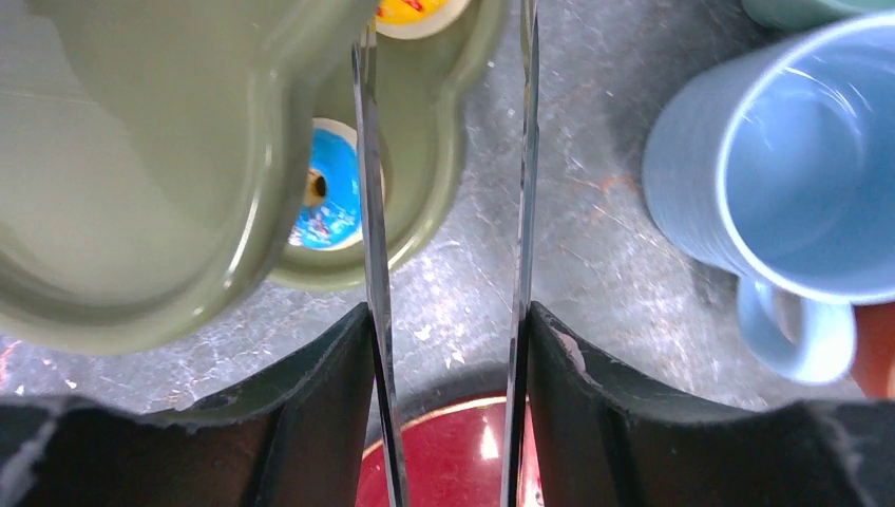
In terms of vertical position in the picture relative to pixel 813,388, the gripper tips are further up.
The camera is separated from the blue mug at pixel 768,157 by 22.2 cm.
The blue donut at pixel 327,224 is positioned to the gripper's left.
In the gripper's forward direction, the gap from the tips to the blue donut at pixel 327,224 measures 8.0 cm.
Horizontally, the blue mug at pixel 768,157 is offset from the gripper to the right.
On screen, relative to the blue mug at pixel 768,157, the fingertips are lower.
